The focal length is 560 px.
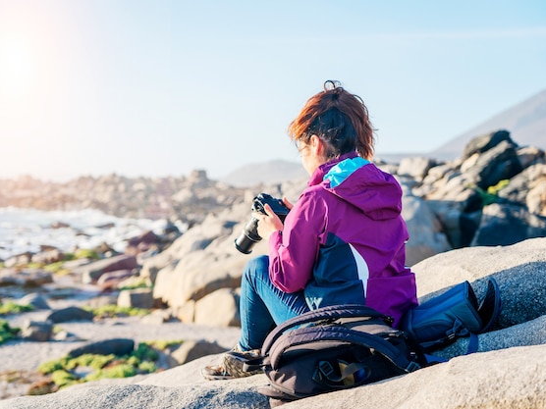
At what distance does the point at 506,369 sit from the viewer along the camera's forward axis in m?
2.57

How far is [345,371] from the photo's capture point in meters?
3.27

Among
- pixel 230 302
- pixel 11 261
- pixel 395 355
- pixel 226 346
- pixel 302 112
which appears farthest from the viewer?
pixel 11 261

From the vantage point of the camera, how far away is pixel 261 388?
3.63m

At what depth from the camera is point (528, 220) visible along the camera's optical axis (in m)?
14.3

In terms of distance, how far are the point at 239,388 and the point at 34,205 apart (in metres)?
81.8

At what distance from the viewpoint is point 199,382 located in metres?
4.81

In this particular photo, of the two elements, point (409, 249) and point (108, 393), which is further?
point (409, 249)

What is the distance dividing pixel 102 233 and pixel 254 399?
131ft

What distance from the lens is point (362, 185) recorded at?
356 cm

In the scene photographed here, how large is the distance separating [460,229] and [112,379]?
9814 mm

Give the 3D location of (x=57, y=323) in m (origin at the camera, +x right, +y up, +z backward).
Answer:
(-5.06, -2.79, -13.12)

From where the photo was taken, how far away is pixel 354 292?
3.60 metres

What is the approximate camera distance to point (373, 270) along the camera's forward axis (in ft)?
12.0

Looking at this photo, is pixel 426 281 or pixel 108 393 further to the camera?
pixel 426 281

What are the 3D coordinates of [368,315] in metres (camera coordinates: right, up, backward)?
(0.57, -0.66, -3.38)

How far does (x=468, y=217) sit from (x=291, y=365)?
41.2ft

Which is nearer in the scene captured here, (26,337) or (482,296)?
(482,296)

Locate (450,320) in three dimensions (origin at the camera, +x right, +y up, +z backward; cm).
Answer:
(123, -81, -396)

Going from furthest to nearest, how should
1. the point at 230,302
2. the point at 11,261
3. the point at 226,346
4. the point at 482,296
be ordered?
the point at 11,261, the point at 230,302, the point at 226,346, the point at 482,296

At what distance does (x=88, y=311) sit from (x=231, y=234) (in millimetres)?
4588

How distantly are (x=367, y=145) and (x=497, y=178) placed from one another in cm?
1854

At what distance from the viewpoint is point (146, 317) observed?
44.8 ft
